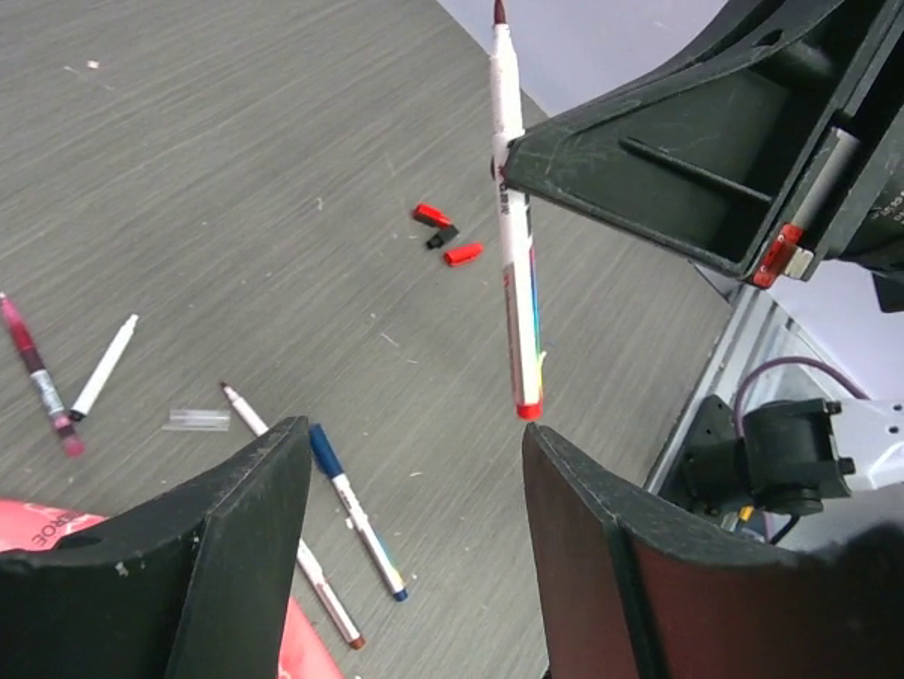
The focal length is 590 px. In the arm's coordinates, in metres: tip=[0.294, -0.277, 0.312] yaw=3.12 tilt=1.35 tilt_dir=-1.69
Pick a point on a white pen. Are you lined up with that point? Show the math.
White pen: pixel (97, 383)
Going straight down, the gripper lands at: (247, 563)
Gap right in the picture ≈ -0.112 m
Gap up in the picture ≈ 0.107 m
Picture right, in the arm's axes = (cos(yaw), sin(yaw)) = (cos(3.12), sin(3.12)) = (-1.000, 0.022)
Picture up, in the arm's axes = (-sin(yaw), cos(yaw)) = (-0.022, -1.000)
Move = gap right × picture right + gap up × picture up = -0.112 × (-1.000, 0.022) + 0.107 × (-0.022, -1.000) = (0.110, -0.109) m
Goal = tip + move = (0.294, -0.277) + (0.110, -0.109) = (0.404, -0.386) m
Length of the move = √(0.110² + (-0.109)²) = 0.155 m
Lined up (within 0.02 m)? 0.155 ≥ 0.02, so no
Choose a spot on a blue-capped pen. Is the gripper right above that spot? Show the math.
Blue-capped pen: pixel (327, 459)
Going straight down, the gripper lands at: (247, 563)
Gap right in the picture ≈ 0.046 m
Gap up in the picture ≈ 0.074 m
Picture right, in the arm's axes = (cos(yaw), sin(yaw)) = (cos(3.12), sin(3.12)) = (-1.000, 0.022)
Picture up, in the arm's axes = (-sin(yaw), cos(yaw)) = (-0.022, -1.000)
Move = gap right × picture right + gap up × picture up = 0.046 × (-1.000, 0.022) + 0.074 × (-0.022, -1.000) = (-0.048, -0.073) m
Goal = tip + move = (0.294, -0.277) + (-0.048, -0.073) = (0.246, -0.350) m
Length of the move = √((-0.048)² + (-0.073)²) = 0.087 m
Lined up (within 0.02 m)? 0.087 ≥ 0.02, so no
